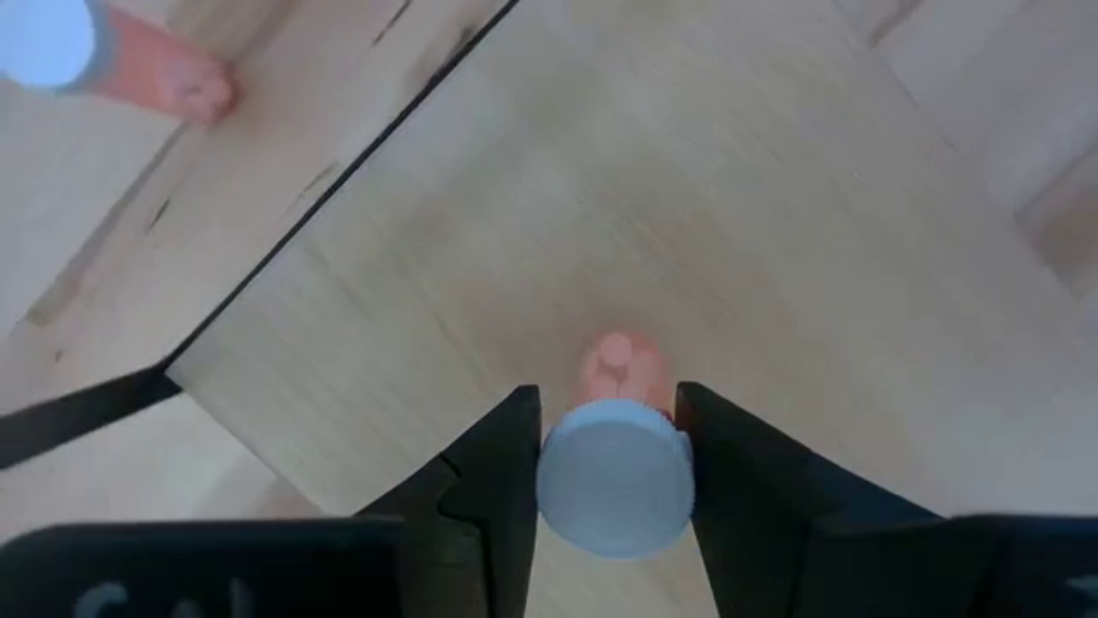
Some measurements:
How much jaw opening does the white cap located at (615, 466) require? approximately 23 mm
Camera distance of the white cap located at (615, 466)? approximately 84 mm
